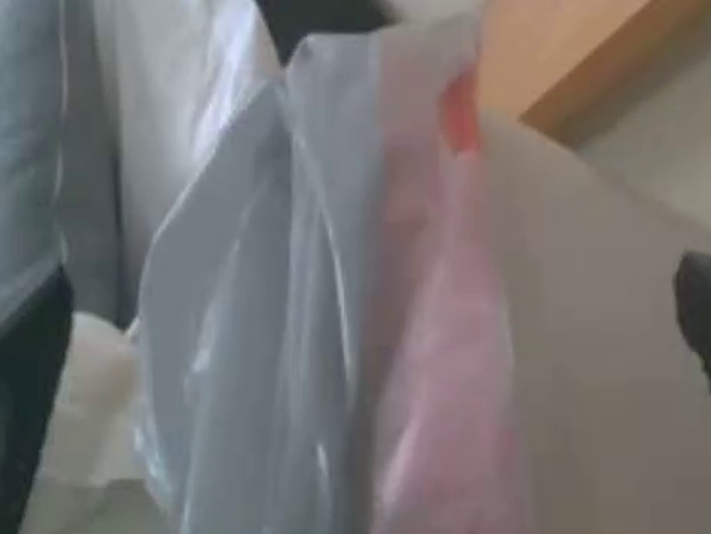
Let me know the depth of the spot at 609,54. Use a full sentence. The distance between the lens and the spot at 609,54 is 0.317m.
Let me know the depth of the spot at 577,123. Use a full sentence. The distance between the lens and the spot at 577,123 is 0.362m.
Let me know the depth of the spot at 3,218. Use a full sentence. The distance between the lens and the spot at 3,218 is 0.611m.
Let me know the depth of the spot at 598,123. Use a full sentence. The distance between the lens and the spot at 598,123 is 0.357m.
